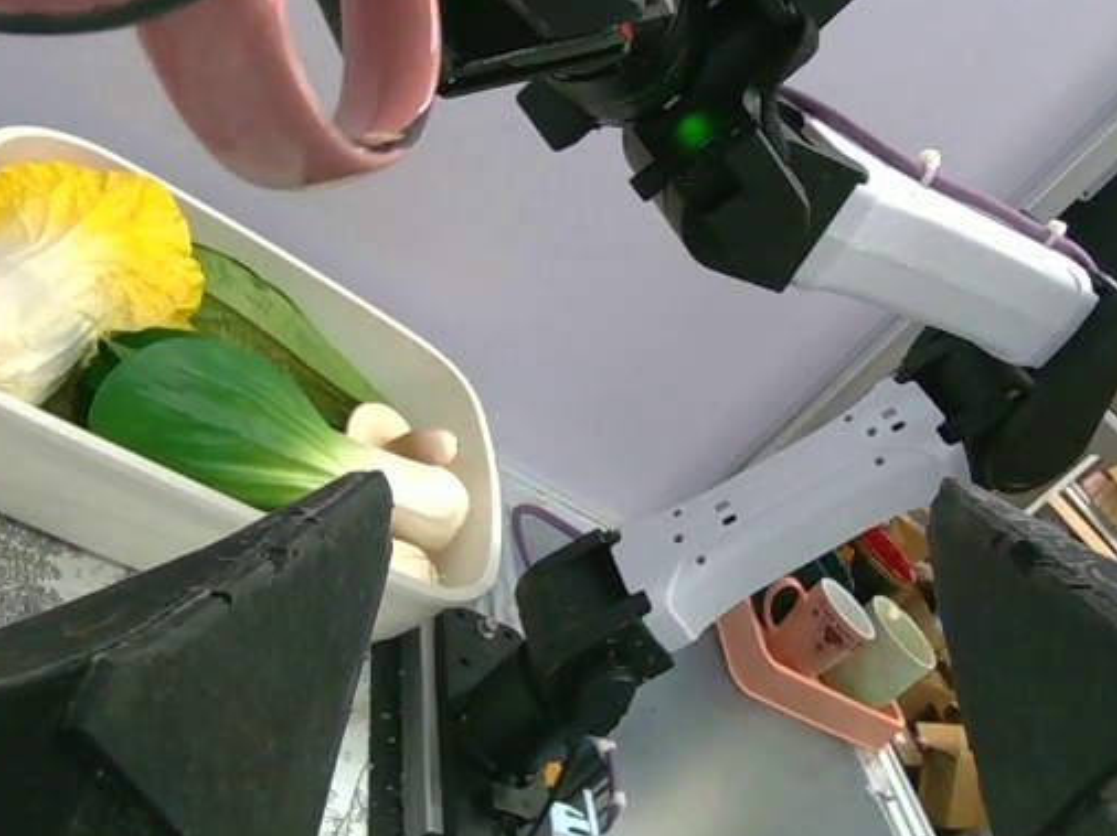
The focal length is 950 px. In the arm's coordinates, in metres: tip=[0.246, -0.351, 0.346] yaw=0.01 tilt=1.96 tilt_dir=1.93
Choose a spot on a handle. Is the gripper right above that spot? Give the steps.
Handle: at (221, 47)
Spot straight below the gripper: below the picture
Error right in the picture ≈ -0.081 m
Error up in the picture ≈ -0.017 m (measured in the arm's xy plane; from this camera angle, the point appears above the landing spot)
Picture right, in the arm's axes = (cos(yaw), sin(yaw)) = (cos(0.01), sin(0.01)) = (1.000, 0.010)
Picture up, in the arm's axes = (-sin(yaw), cos(yaw)) = (-0.010, 1.000)
Move = error right · picture right + error up · picture up = -0.081 · (1.000, 0.010) + (-0.017) · (-0.010, 1.000) = (-0.081, -0.018) m
Target = tip + move = (0.246, -0.351) + (-0.081, -0.018) = (0.165, -0.369) m
Length of the move = √((-0.081)² + (-0.018)²) = 0.083 m
Lined up (within 0.02 m)? 0.083 ≥ 0.02, so no
